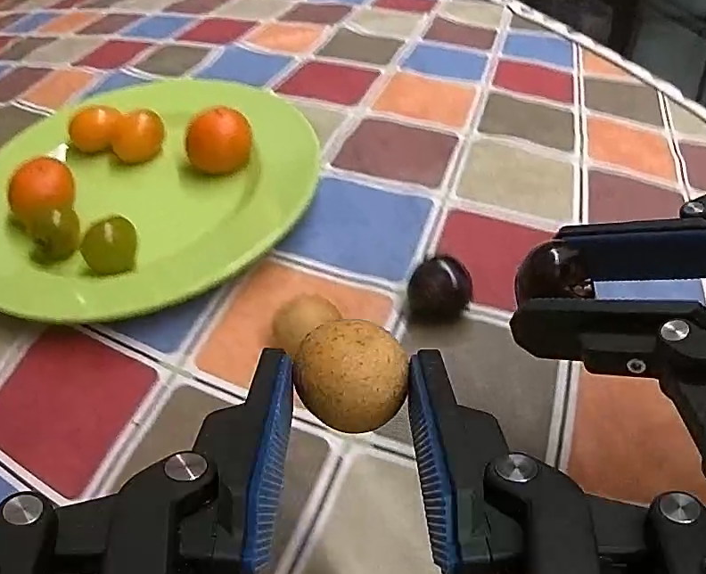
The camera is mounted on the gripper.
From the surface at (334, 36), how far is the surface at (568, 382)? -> Straight line: 38.1 centimeters.
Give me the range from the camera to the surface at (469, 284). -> Roughly 23.0 centimeters from the viewpoint.
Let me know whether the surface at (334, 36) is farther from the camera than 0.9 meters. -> No.
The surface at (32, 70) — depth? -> I'd estimate 43.8 centimeters.
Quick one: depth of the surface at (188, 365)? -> 21.8 centimeters or so.
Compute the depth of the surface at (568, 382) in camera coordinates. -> Roughly 21.1 centimeters.
